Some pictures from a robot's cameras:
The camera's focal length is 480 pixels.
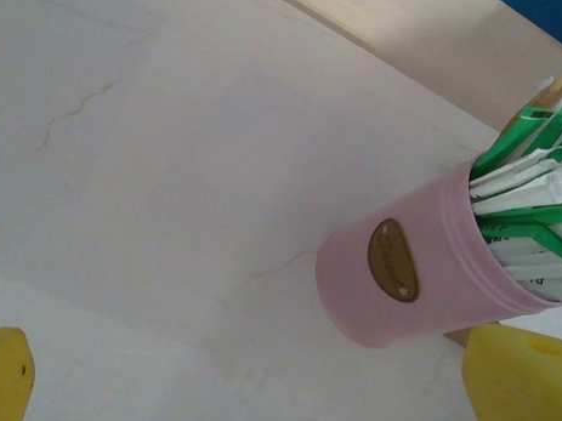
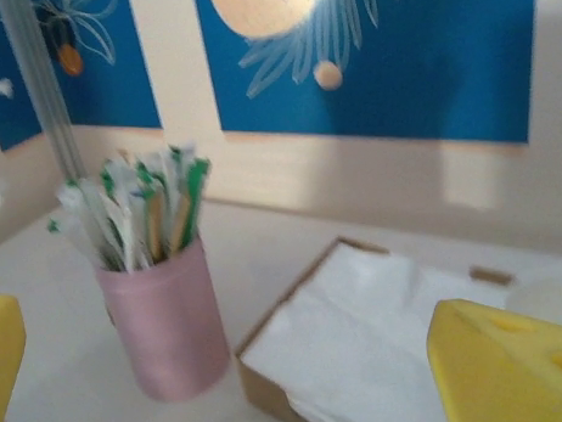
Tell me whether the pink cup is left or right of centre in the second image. left
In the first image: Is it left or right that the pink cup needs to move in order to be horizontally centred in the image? left
